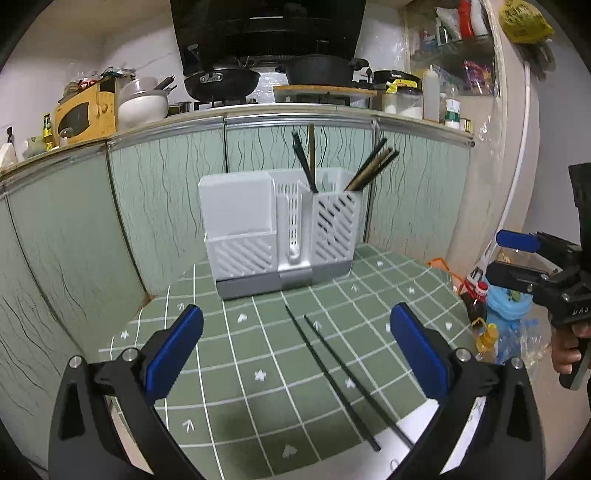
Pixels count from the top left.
- the spot at pixel column 252, row 372 range from camera: 24 cm
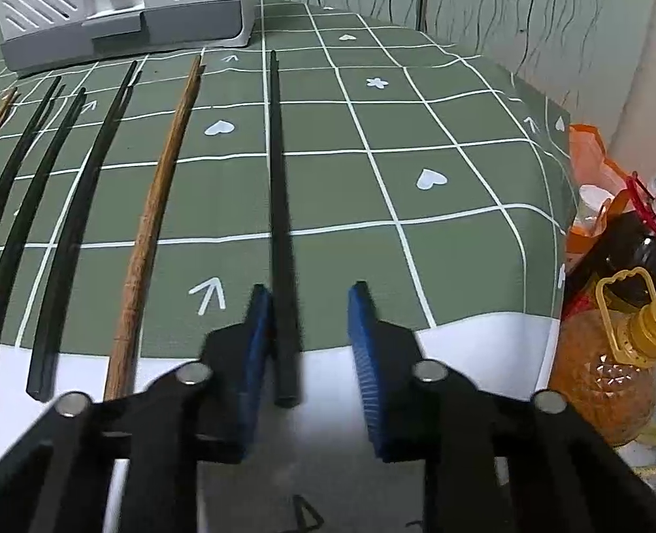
- the spot at pixel column 417, row 83 range from camera: 24 cm
